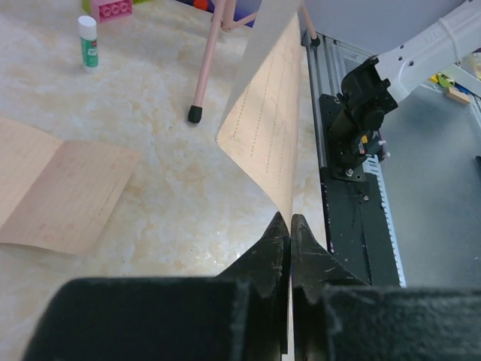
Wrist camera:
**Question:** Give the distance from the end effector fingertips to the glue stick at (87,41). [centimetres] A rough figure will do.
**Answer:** 44 centimeters.

